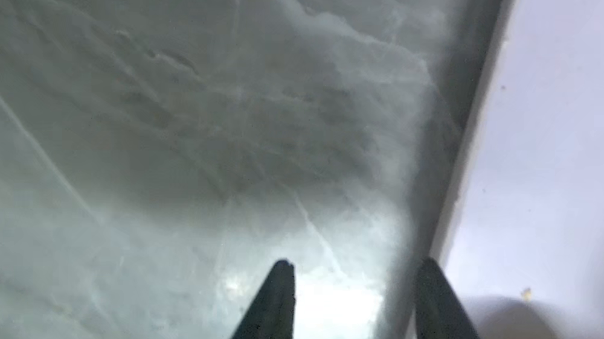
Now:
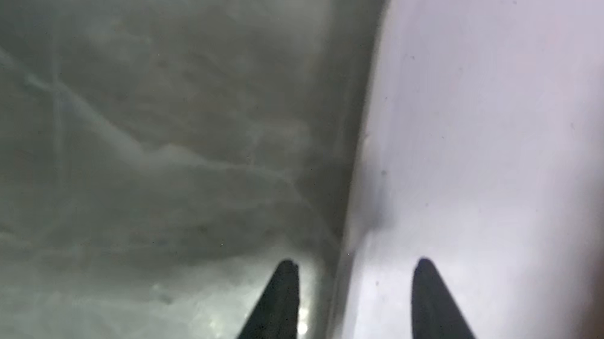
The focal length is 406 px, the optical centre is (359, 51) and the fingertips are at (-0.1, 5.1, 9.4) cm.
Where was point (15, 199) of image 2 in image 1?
[197, 37]
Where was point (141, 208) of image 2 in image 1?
[295, 65]
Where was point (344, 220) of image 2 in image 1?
[468, 113]
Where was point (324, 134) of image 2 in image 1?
[458, 26]
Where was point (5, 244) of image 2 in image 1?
[184, 75]
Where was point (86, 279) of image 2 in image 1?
[243, 119]
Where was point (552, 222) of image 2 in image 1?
out of view
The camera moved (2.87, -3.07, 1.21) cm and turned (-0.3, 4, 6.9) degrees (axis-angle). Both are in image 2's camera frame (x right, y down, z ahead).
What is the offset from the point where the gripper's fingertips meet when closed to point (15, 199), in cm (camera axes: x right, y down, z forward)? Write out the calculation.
Same point in image 1: (197, 37)
Lens distortion: small
With the camera's turn undone = (197, 37) rotated by (0.3, -4, -6.9) degrees = (163, 56)
Parallax in x = 163 - 15 = 148 px
Pixels from centre = 163 - 359 = -196 px
Depth = (focal length * move right - pixels from centre * move ahead) / parallax = (406 * 2.87 - (-196) * 1.21) / 148 = (1165.22 - (-237.16)) / 148 = 1402.38 / 148 = 9.5 cm
Right of the camera: about -8.1 cm
Down from the camera: about 3.3 cm
Offset = (right, down, depth) - fingertips = (-8.1, 3.3, 9.5) - (-0.1, 5.1, 9.4) = (-8.0, -1.8, 0.1) cm
Would the fingertips close on that exact spot? no
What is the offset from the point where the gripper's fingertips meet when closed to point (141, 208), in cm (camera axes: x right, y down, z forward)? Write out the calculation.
Same point in image 1: (295, 65)
Lens distortion: small
With the camera's turn undone = (295, 65) rotated by (0.3, -4, -6.9) degrees = (268, 72)
Parallax in y = 72 - 208 = -136 px
Pixels from centre = 72 - 51 = 21 px
Depth = (focal length * move down - pixels from centre * move ahead) / parallax = (406 * (-3.07) - 21 * 1.21) / (-136) = (-1246.42 - 25.41) / (-136) = -1271.83 / (-136) = 9.4 cm
Right of the camera: about -5.1 cm
Down from the camera: about 3.4 cm
Offset = (right, down, depth) - fingertips = (-5.1, 3.4, 9.4) - (-0.1, 5.1, 9.4) = (-5.0, -1.7, 0.0) cm
Would the fingertips close on that exact spot? maybe
